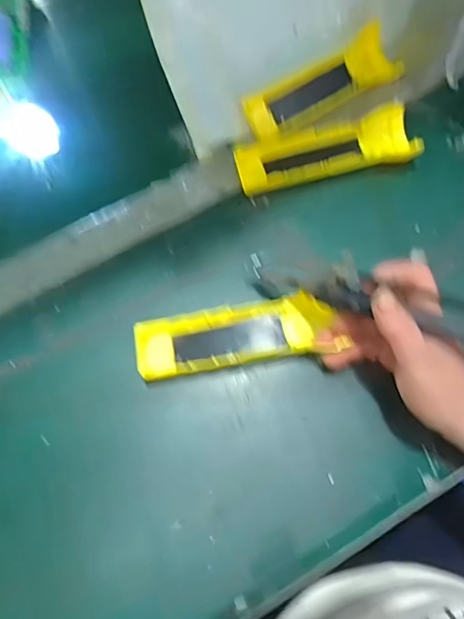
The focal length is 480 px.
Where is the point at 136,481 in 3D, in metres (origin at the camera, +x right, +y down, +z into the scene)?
(-0.072, 0.131, 0.362)

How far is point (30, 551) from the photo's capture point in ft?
1.139

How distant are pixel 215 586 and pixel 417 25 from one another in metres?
0.502

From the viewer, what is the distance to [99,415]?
1.240ft

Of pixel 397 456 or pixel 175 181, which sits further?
pixel 175 181

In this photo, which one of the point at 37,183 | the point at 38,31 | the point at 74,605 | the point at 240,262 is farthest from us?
the point at 38,31

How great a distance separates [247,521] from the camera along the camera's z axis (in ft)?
1.144

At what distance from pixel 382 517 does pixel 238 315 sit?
18.4cm

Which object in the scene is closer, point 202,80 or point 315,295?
point 315,295

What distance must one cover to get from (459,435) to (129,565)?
249 millimetres

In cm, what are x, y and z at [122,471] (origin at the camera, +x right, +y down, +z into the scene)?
(-8.4, 12.4, 36.5)

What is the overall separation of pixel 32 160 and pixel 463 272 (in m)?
0.410

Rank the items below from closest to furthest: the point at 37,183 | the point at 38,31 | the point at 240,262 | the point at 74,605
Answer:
the point at 74,605 < the point at 240,262 < the point at 37,183 < the point at 38,31

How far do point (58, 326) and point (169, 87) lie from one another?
0.784 feet

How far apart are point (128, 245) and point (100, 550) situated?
24.8cm

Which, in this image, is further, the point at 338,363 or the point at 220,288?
the point at 220,288

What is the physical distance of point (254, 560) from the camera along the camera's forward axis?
338 mm

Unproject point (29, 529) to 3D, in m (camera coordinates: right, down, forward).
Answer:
(-0.150, 0.163, 0.351)

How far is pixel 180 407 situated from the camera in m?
0.376

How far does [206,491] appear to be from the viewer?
14.06 inches

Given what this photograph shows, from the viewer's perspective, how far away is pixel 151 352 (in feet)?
1.261

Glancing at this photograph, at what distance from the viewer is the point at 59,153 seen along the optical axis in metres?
0.457

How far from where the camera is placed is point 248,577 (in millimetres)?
334
